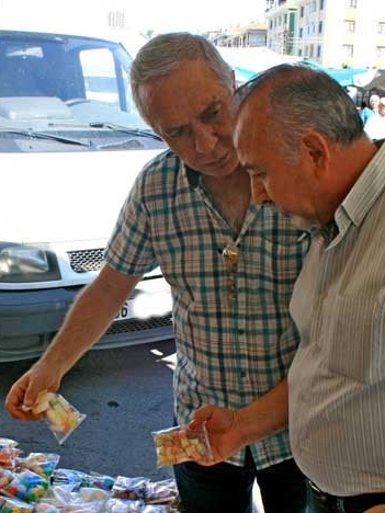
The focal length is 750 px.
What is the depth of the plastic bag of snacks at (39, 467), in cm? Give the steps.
Edges: (18, 465), (58, 465)
Real size ≈ 16.4 cm
Size in the image = 58 - 18 = 40 px
Depth = focal length · real size / size in the image = 750 · 16.4 / 40 = 307.5 cm
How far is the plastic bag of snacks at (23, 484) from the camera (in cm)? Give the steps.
Edges: (9, 479), (44, 494)
Real size ≈ 14.4 cm
Size in the image = √((44 - 9)² + (494 - 479)²) = 38 px
Depth = focal length · real size / size in the image = 750 · 14.4 / 38 = 284.2 cm
